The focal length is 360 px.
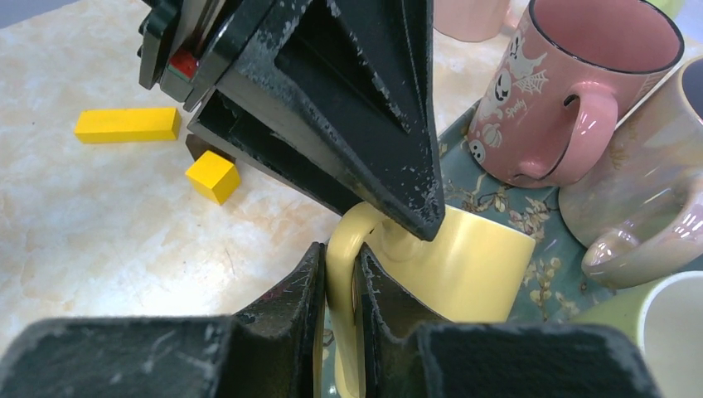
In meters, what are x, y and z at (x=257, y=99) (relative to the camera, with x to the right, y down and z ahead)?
(-0.020, -0.021, 0.075)

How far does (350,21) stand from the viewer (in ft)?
0.271

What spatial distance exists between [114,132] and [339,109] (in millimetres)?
266

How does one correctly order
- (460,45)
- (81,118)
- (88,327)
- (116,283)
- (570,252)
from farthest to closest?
(460,45) → (81,118) → (570,252) → (116,283) → (88,327)

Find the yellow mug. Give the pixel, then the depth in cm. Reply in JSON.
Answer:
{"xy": [476, 265], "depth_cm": 14.6}

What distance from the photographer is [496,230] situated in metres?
0.146

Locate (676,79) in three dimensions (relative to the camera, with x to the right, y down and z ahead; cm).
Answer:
(16.9, -6.4, 18.5)

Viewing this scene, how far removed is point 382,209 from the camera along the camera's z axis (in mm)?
107

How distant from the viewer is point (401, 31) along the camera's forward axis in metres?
0.099

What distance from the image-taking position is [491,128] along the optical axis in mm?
259

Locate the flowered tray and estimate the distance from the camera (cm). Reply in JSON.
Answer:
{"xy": [492, 203], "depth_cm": 27.7}

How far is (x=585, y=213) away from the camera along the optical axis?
245 millimetres

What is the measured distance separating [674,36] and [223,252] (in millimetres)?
307

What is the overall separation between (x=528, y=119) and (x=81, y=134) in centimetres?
33.1

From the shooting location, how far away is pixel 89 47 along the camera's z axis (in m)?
0.344

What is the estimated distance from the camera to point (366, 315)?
0.268 feet

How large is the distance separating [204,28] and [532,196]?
0.273 m

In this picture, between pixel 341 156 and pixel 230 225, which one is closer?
pixel 341 156

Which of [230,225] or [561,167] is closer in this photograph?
[561,167]
